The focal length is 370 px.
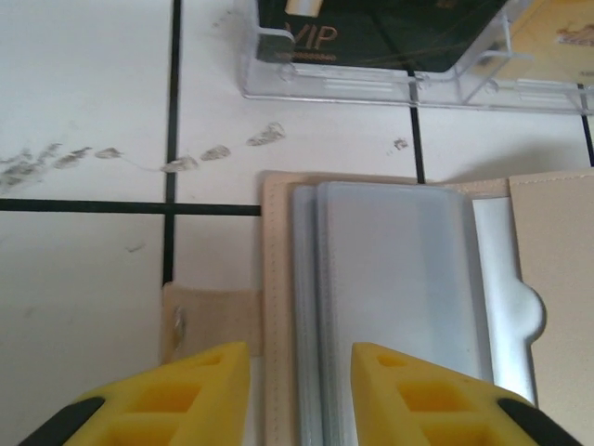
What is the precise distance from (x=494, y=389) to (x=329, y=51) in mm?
126

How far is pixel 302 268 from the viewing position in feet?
0.422

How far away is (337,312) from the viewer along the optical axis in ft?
0.412

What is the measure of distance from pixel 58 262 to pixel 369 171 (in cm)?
11.4

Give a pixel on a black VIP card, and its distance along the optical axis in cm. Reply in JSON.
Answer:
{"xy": [371, 28], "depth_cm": 13.5}

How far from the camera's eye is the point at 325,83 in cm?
15.0

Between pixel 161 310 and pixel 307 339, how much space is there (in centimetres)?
4.9

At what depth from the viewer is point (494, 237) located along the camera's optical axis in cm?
14.8

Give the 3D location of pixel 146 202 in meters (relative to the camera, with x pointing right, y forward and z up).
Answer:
(-0.050, 0.124, 0.008)

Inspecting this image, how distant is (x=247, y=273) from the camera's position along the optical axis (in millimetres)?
128

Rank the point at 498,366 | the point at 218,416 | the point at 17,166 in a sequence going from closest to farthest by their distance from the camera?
the point at 218,416, the point at 17,166, the point at 498,366

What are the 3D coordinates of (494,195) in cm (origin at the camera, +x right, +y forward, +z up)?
(8.3, 15.2, 1.2)

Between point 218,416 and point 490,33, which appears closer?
point 218,416

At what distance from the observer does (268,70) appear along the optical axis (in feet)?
0.476

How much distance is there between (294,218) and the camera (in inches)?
5.24

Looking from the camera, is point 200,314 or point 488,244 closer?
point 200,314

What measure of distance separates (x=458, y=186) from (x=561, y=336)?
2.75 inches

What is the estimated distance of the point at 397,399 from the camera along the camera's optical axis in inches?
2.53
